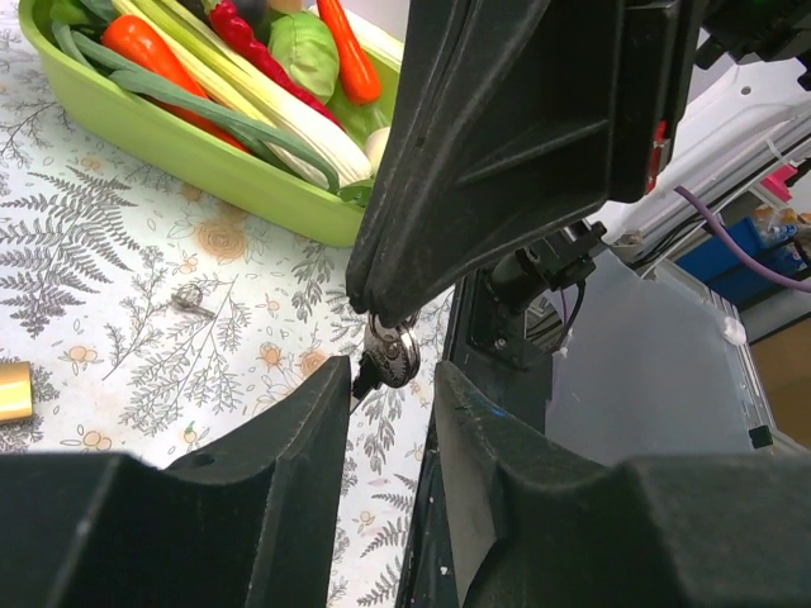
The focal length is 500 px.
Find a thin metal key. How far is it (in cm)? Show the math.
Position in the image: (389, 360)
Edge pixels: (361, 358), (417, 371)
Size in the image = √((417 − 361)² + (371 − 358)²) = 57 px
Real size ≈ 1.6 cm
Distance = focal length × real size ÷ size in the image = 500 × 1.6 ÷ 57 = 14.0 cm
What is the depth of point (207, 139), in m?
0.381
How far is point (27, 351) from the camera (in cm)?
31.8
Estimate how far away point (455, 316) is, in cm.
53.4
